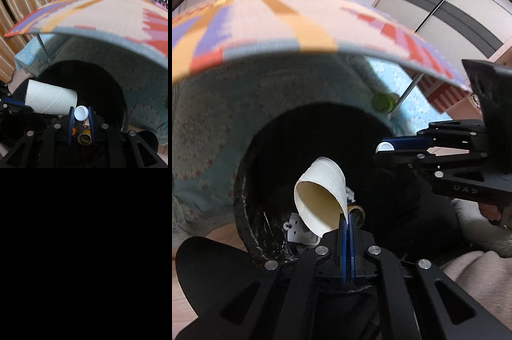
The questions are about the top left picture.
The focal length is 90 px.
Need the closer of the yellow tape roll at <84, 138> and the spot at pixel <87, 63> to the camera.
The spot at pixel <87, 63>.
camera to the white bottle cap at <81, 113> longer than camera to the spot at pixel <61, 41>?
No.
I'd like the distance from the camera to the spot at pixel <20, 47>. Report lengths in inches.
Around 39.5 inches.
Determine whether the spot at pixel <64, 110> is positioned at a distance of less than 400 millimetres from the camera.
Yes.
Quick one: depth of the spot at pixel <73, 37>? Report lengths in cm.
Around 50.7 centimetres.
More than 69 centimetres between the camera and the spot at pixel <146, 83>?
No.
